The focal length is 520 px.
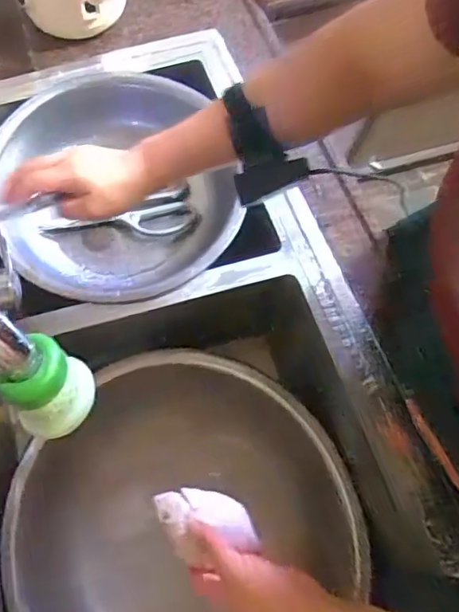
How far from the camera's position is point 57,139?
0.676 metres

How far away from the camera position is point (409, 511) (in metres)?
0.567

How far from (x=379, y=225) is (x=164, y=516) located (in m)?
0.401

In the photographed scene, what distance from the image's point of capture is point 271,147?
475 millimetres

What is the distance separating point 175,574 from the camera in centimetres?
68.4

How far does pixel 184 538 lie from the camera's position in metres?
0.538

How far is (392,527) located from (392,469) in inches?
1.96

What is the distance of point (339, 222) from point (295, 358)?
0.554ft

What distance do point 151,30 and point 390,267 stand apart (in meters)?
0.470

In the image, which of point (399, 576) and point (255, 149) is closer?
point (255, 149)

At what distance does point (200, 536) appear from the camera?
53.6 cm

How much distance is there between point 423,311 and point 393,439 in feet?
0.438

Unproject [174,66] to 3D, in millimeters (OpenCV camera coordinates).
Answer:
(-77, -350, 709)

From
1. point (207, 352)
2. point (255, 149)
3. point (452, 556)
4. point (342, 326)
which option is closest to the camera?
point (255, 149)

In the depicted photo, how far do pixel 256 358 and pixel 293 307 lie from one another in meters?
0.083

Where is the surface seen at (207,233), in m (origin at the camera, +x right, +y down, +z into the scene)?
(-0.033, -0.106, 0.723)

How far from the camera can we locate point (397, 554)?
564 mm

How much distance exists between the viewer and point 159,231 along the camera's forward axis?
2.342ft

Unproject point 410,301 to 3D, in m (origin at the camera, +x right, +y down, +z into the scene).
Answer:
(0.187, -0.013, 0.613)

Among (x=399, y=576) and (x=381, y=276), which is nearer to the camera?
(x=399, y=576)

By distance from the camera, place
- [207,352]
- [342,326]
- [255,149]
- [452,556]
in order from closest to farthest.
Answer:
[255,149] → [452,556] → [342,326] → [207,352]

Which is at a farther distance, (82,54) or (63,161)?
(82,54)

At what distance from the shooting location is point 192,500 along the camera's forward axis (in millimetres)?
557
